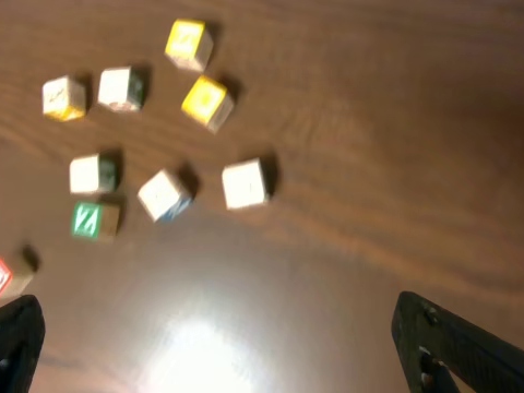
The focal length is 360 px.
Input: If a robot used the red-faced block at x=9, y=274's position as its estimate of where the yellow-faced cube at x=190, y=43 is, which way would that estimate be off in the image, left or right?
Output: left
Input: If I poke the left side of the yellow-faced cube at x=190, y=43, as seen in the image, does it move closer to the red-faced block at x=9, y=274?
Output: no
